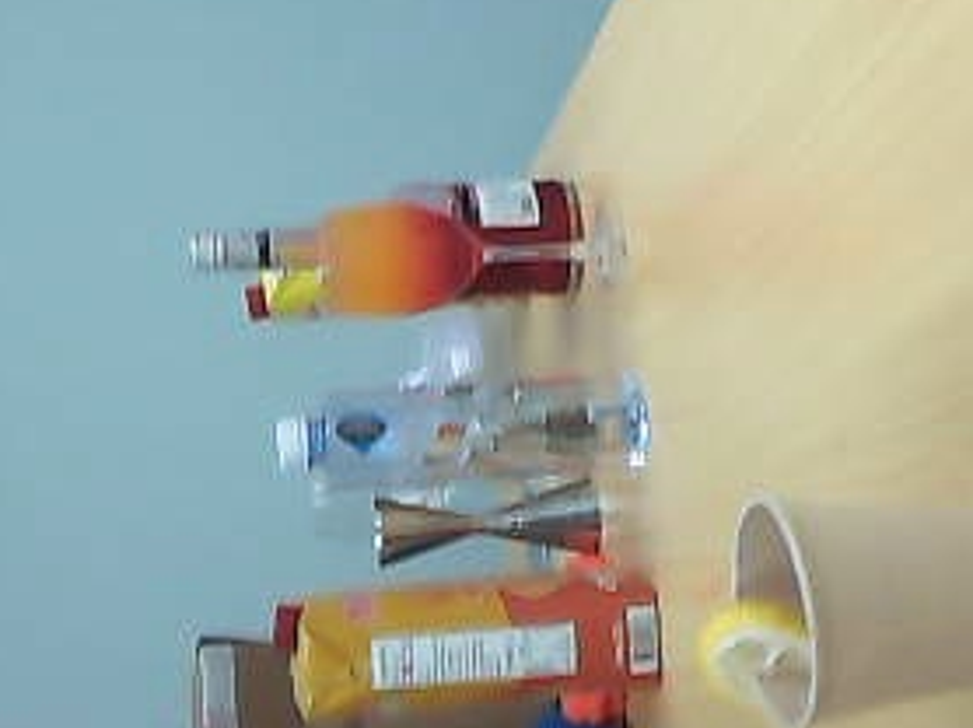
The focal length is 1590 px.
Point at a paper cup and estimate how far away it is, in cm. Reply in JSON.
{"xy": [922, 603], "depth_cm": 49.7}
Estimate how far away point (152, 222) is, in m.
2.229
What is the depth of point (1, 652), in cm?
197.4
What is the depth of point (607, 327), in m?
1.121
